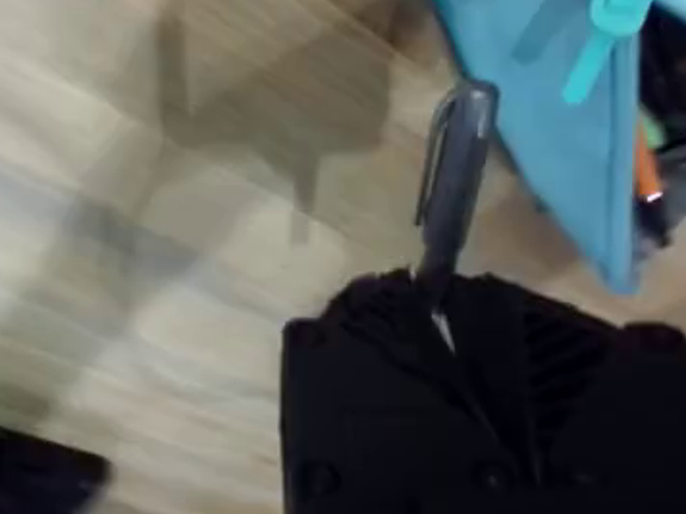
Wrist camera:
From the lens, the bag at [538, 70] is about 0.284 metres away.
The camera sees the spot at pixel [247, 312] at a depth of 0.386 metres.
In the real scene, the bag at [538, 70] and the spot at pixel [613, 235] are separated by 0.076 metres, point to point.
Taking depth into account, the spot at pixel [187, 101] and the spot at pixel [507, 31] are 0.139 metres apart.
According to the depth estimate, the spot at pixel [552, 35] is 0.268 metres from the camera.
